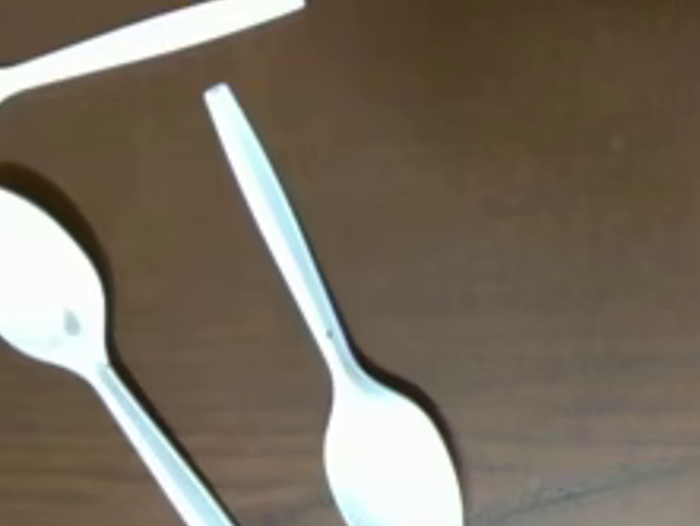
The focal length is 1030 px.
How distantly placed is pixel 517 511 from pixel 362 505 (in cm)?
4.8

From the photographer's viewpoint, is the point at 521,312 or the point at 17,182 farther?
the point at 17,182

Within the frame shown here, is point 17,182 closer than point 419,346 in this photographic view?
No

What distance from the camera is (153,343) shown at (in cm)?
33.7

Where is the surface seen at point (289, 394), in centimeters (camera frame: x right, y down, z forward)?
(-1.8, 4.1, 32.9)

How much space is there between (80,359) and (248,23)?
119 millimetres

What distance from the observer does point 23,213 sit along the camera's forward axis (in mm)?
335

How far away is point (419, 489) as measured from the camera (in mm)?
310

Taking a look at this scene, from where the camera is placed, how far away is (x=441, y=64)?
322 mm

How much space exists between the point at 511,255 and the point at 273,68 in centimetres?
9.6

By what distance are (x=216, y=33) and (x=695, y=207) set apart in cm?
16.0

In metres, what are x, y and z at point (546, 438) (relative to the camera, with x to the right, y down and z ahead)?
(0.061, 0.054, 0.313)

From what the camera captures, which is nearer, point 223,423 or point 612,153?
point 612,153

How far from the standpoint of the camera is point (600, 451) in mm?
310

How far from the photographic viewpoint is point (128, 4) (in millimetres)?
342

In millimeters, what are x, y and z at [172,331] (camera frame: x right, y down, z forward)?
(-55, 22, 336)

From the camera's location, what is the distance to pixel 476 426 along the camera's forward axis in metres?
0.32

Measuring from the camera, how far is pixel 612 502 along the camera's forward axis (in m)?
0.31

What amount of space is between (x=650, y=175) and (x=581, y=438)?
3.30 inches

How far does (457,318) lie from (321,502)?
0.07 m

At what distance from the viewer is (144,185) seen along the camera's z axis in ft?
1.11
